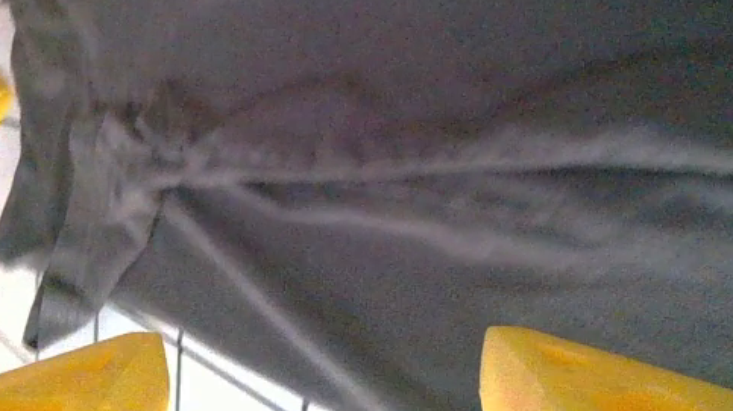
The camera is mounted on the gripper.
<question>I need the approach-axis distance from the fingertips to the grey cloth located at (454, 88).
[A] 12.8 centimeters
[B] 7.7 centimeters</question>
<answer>A</answer>
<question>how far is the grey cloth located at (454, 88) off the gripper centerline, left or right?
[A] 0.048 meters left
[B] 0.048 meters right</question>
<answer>B</answer>
